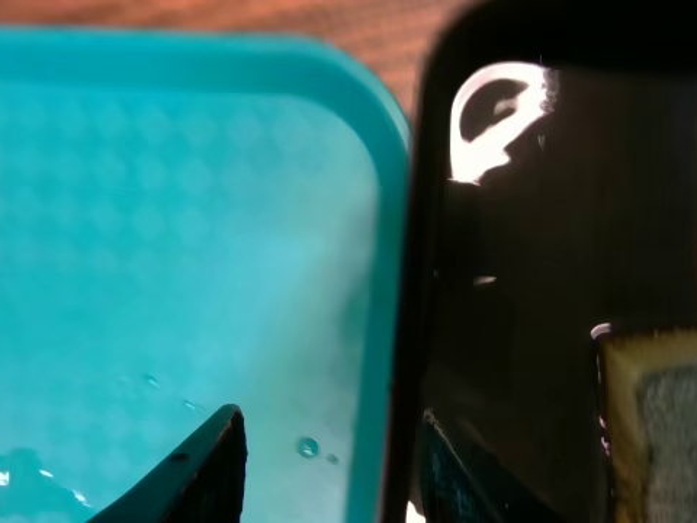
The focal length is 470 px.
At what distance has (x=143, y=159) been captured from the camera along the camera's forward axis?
0.558 ft

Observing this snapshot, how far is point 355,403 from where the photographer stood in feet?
0.537

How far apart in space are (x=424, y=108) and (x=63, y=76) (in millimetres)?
136

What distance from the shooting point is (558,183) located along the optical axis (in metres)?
0.146

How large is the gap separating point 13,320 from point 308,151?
140 mm

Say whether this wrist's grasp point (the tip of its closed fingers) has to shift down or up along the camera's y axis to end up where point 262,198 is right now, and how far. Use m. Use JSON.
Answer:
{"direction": "up", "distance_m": 0.056}

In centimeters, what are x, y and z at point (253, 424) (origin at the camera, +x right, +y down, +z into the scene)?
(-3.5, 6.0, 17.1)

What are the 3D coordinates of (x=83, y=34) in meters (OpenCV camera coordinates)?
(-0.096, -0.083, 0.166)

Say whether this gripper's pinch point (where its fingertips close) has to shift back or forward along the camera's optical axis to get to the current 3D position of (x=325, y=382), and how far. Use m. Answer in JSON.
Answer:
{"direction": "forward", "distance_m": 0.070}

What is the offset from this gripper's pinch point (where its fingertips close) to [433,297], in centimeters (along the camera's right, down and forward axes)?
(3.2, -2.3, 6.0)

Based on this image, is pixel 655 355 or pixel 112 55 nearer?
pixel 655 355

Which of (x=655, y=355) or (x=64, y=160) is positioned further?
(x=64, y=160)

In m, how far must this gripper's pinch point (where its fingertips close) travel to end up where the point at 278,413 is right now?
0.080

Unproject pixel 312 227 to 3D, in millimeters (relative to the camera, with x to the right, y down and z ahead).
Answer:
(-12, -12, 161)

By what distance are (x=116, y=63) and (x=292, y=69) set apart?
6.8 centimetres

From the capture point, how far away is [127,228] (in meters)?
0.173

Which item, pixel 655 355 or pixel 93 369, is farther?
pixel 93 369

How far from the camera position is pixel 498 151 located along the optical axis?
0.486 ft

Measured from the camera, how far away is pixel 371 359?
6.35 inches

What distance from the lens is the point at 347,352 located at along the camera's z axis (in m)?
0.163

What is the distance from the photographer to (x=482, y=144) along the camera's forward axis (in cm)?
14.9

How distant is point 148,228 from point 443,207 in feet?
0.349

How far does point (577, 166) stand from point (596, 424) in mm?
80

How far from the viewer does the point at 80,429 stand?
0.184 m

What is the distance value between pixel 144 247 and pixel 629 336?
0.543 feet
